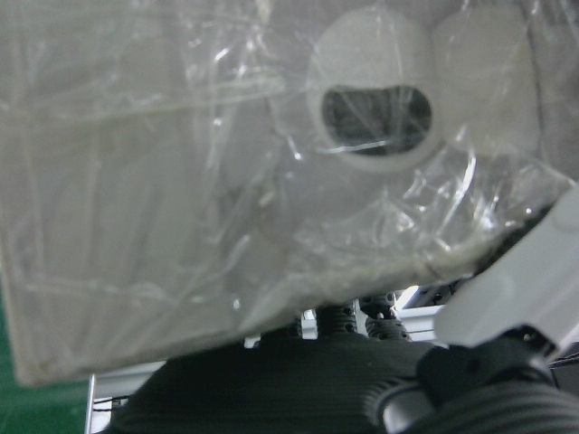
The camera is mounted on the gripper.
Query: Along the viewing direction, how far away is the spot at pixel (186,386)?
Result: 0.147 m
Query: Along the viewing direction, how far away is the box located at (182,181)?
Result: 0.155 m
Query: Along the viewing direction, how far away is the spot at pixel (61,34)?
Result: 0.153 m
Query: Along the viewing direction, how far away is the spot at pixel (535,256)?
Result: 0.151 m
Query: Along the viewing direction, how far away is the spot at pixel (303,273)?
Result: 0.154 m
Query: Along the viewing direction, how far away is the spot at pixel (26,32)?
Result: 0.151 m
